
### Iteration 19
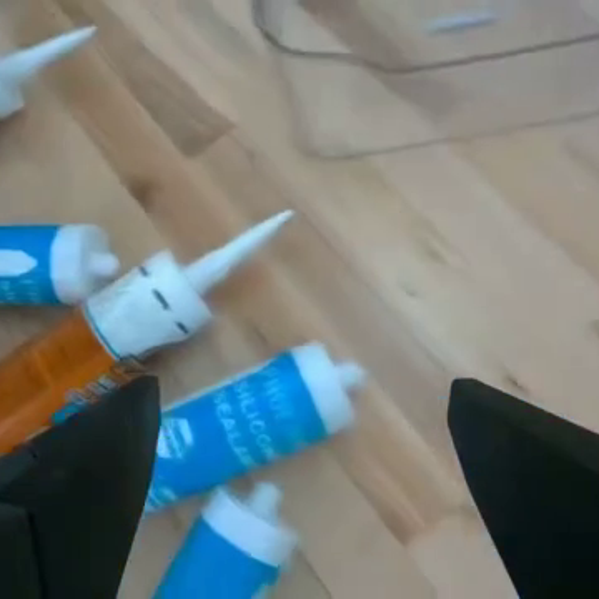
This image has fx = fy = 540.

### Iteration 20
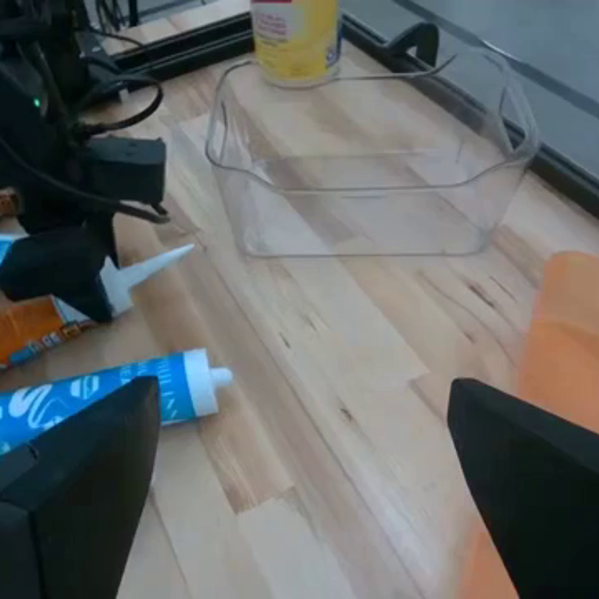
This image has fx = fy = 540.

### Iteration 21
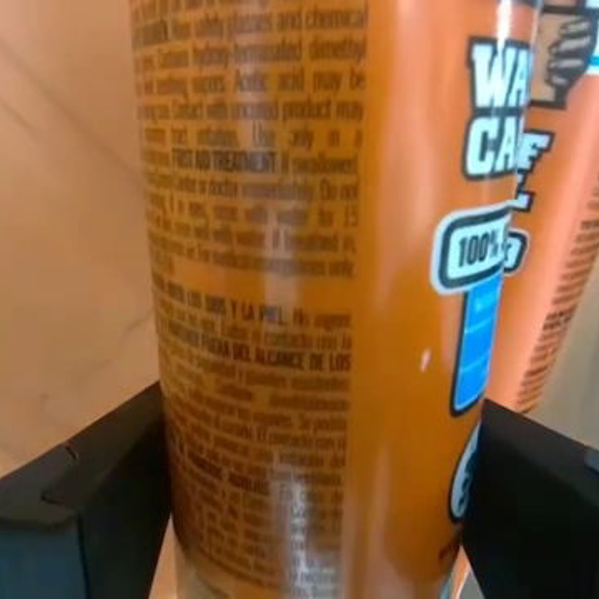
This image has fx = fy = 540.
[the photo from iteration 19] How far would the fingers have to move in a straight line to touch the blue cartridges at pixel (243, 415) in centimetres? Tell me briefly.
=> About 15.9 centimetres from the blue cartridges at pixel (243, 415).
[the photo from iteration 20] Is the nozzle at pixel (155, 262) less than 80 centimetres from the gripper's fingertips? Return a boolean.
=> true
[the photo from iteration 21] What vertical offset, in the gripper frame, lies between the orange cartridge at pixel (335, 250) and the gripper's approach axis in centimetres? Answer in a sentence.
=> It's 4.0 centimetres up.
